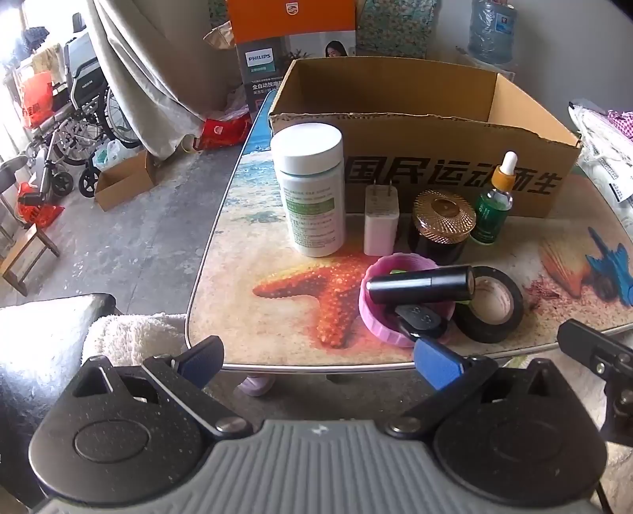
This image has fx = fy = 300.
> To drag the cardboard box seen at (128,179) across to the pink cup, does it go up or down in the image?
Down.
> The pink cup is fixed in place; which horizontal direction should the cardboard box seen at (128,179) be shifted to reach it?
Right.
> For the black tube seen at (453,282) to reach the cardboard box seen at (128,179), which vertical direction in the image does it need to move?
Up.
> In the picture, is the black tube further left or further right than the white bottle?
Right.
